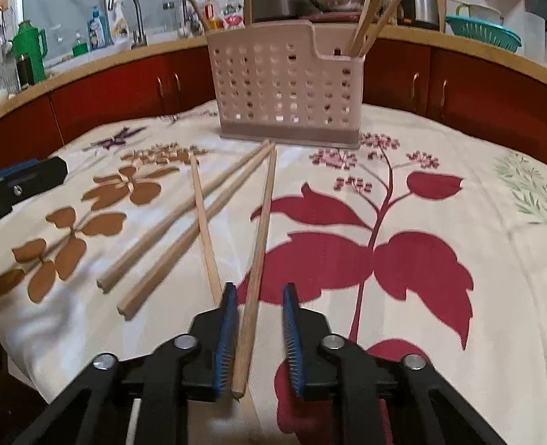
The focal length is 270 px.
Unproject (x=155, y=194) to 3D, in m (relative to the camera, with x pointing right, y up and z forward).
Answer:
(-0.113, 0.027, 0.239)

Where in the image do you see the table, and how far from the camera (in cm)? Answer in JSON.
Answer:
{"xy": [477, 206], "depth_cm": 19.8}

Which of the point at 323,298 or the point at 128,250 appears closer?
the point at 323,298

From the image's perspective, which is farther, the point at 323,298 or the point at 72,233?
the point at 72,233

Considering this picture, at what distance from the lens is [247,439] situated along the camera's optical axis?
0.08 meters

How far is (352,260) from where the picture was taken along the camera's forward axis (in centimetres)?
16.1

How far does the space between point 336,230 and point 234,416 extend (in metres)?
0.14

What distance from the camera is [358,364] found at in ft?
0.23

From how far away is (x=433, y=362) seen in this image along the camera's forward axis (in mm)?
102

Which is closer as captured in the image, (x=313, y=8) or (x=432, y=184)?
(x=432, y=184)

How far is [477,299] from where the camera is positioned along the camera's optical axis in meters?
0.12

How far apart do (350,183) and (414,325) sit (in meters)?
0.14

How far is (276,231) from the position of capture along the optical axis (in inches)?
7.31

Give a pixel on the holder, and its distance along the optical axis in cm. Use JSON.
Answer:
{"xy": [286, 84], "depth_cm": 26.8}

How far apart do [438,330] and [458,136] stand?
0.38m

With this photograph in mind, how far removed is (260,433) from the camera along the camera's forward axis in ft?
0.28

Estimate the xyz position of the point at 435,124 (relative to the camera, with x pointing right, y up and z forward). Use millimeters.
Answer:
(331, 199, 445)

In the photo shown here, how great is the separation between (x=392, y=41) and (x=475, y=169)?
0.49 m

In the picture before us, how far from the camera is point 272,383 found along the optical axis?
0.10 metres
